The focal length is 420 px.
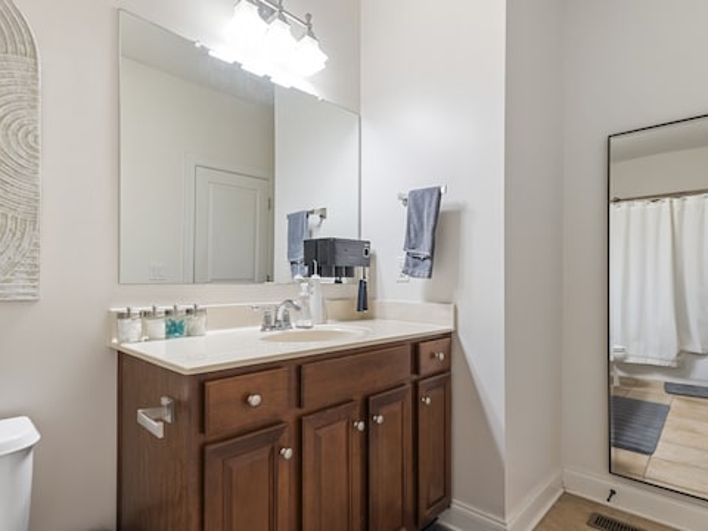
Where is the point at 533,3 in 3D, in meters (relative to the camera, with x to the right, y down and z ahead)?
(0.83, -1.22, 2.02)

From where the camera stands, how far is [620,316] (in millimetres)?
2117

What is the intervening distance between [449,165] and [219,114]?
1.03m

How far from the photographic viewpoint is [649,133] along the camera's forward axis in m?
2.05

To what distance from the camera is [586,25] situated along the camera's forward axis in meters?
2.28

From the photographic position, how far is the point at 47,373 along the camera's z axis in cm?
121

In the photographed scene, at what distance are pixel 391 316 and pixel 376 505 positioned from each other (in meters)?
0.87

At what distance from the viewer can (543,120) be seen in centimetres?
211

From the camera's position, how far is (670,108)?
203 cm

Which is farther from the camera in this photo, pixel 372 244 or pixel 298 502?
pixel 372 244

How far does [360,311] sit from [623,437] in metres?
1.38

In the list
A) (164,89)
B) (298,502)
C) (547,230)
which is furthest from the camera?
(547,230)

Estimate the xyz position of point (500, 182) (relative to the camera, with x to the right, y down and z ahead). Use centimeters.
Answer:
(60, -34, 178)

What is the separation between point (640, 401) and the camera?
206cm

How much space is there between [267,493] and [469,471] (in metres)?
1.03

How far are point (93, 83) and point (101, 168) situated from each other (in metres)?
0.28

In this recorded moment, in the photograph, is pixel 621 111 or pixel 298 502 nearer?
pixel 298 502

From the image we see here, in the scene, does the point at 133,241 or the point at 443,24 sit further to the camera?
the point at 443,24

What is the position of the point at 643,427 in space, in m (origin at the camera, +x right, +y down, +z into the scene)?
(1.34, 0.75, 2.06)

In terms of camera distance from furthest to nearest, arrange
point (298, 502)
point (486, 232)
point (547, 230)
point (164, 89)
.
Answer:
1. point (547, 230)
2. point (486, 232)
3. point (164, 89)
4. point (298, 502)

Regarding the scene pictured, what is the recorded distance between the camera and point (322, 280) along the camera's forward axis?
211 cm

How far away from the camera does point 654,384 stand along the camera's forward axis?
2.03 m

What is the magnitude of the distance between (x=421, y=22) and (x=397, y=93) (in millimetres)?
330
